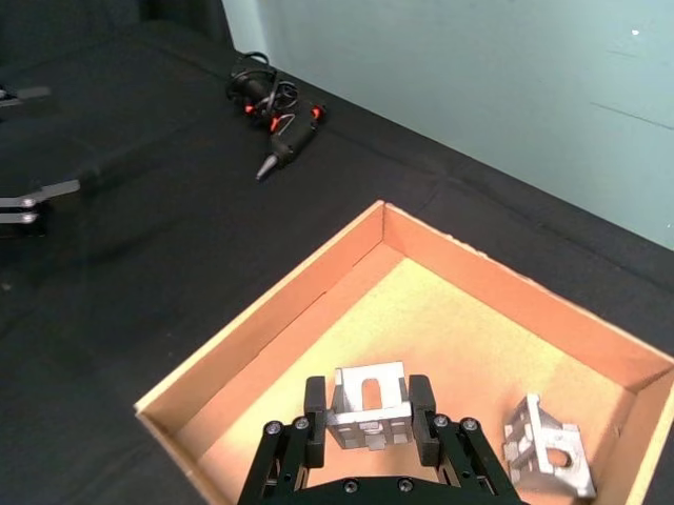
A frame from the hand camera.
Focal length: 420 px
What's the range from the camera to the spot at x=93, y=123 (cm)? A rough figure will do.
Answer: The camera is 45 cm from the spot at x=93, y=123.
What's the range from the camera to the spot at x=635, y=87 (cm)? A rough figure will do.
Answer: The camera is 49 cm from the spot at x=635, y=87.
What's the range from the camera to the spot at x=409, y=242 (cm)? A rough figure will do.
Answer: The camera is 30 cm from the spot at x=409, y=242.
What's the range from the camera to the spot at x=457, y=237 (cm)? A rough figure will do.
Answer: The camera is 33 cm from the spot at x=457, y=237.
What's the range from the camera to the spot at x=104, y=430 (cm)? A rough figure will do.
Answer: The camera is 24 cm from the spot at x=104, y=430.
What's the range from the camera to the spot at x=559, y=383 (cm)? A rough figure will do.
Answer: The camera is 25 cm from the spot at x=559, y=383.
